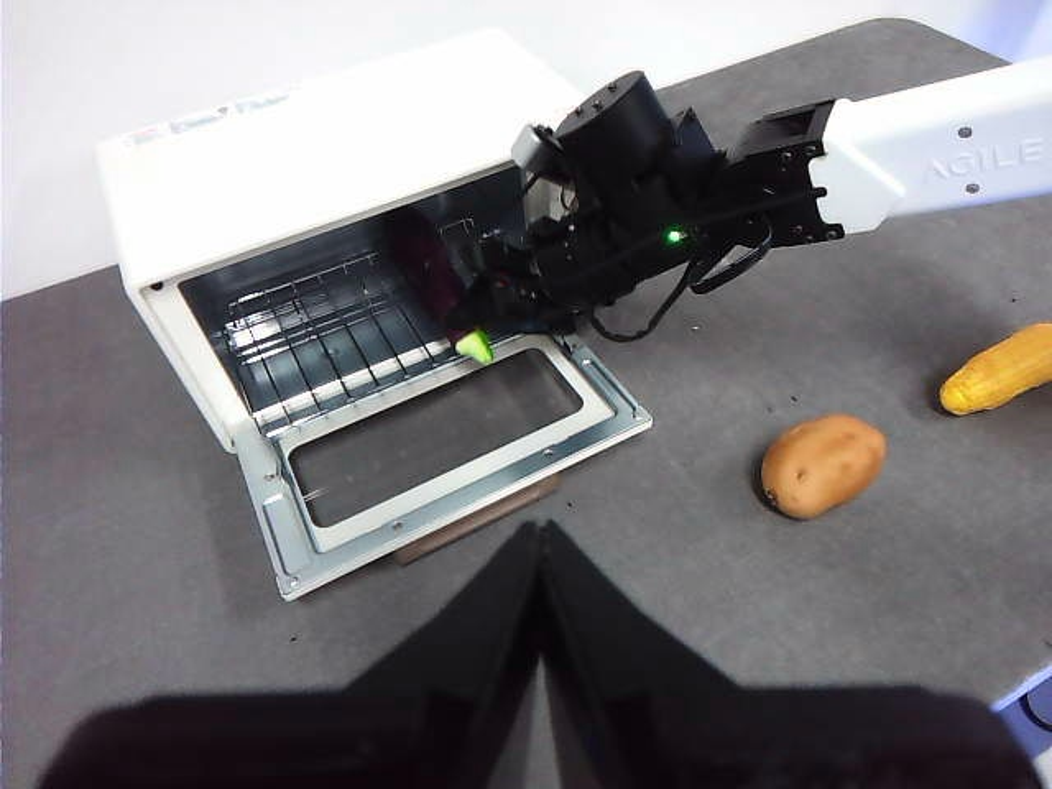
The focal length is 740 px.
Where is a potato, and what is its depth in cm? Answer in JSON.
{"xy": [827, 459], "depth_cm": 51.9}
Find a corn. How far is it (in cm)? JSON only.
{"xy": [1010, 369], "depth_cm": 58.3}
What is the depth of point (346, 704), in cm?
5.6
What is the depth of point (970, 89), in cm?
36.5
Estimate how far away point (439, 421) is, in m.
0.64
